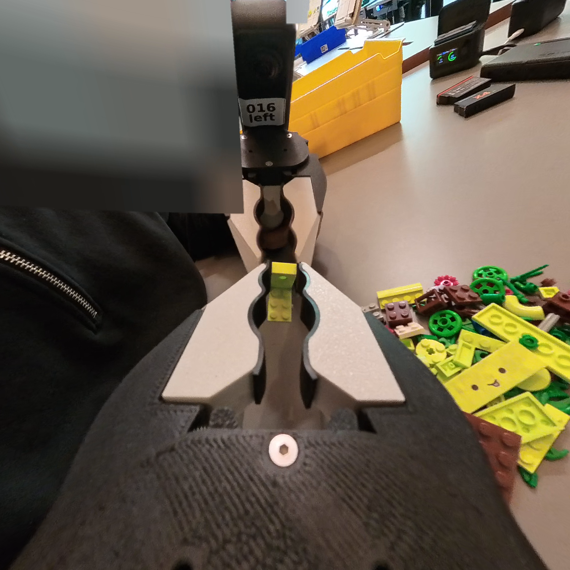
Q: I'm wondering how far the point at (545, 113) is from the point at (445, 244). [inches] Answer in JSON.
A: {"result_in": 8.7}
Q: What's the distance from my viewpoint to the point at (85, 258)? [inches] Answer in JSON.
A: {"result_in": 7.9}
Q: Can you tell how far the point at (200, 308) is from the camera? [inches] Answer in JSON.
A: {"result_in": 10.8}
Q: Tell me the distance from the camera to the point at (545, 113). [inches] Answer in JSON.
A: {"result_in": 10.3}
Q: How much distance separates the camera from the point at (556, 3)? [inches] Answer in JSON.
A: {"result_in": 15.2}
